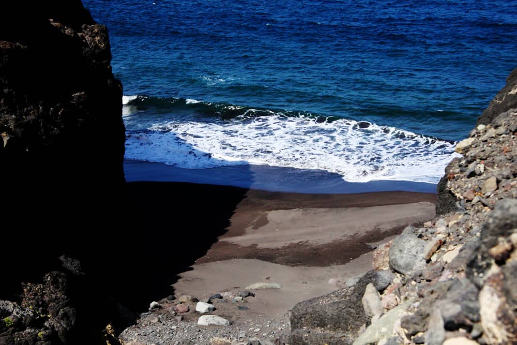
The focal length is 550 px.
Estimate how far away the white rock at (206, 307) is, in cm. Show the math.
Opposite edges: (195, 306), (215, 309)
Physical size ≈ 38.4 cm
Size in the image = √((215 − 195)² + (309 − 306)²) = 20 px
Distance = focal length × physical size ÷ size in the image = 550 × 38.4 ÷ 20 = 1056.0 cm
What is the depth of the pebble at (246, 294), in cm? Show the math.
Opposite edges: (238, 295), (254, 293)
Physical size ≈ 32.5 cm
Size in the image = √((254 − 238)² + (295 − 293)²) = 16 px
Distance = focal length × physical size ÷ size in the image = 550 × 32.5 ÷ 16 = 1117.2 cm
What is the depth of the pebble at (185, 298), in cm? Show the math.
Opposite edges: (178, 298), (194, 298)
Physical size ≈ 32.3 cm
Size in the image = 194 − 178 = 16 px
Distance = focal length × physical size ÷ size in the image = 550 × 32.3 ÷ 16 = 1110.3 cm
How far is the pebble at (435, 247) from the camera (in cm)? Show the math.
Opposite edges: (443, 235), (423, 258)
Physical size ≈ 36.0 cm
Size in the image = √((443 − 423)² + (258 − 235)²) = 30 px
Distance = focal length × physical size ÷ size in the image = 550 × 36.0 ÷ 30 = 660.0 cm
